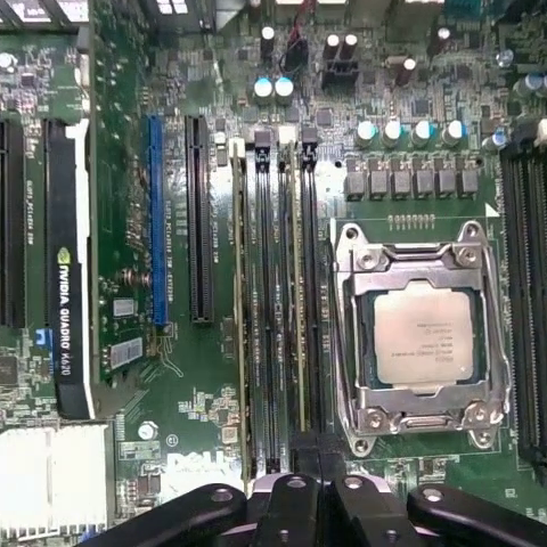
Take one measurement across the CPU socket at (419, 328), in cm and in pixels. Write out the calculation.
Physical span ≈ 8.2 cm
Edges: (415, 244), (425, 430)
Span in pixels = √((425 − 415)² + (430 − 244)²) = 186 px
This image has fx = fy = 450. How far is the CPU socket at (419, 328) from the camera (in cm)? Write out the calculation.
Depth = focal length × physical span / span in pixels = 450 × 8.2 / 186 = 19.8 cm
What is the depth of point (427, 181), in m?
0.200
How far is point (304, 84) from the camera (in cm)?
20.7
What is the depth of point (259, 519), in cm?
9.9
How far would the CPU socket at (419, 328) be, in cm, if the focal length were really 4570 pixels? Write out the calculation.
Depth = focal length × physical span / span in pixels = 4570 × 8.2 / 186 = 201.5 cm
